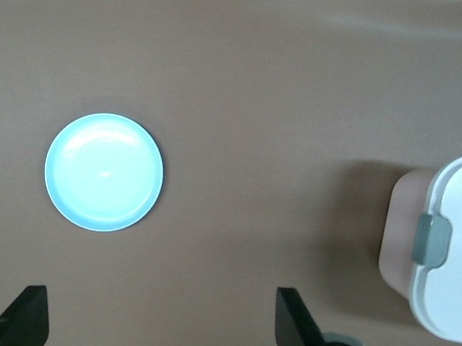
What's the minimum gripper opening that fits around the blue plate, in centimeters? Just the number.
18
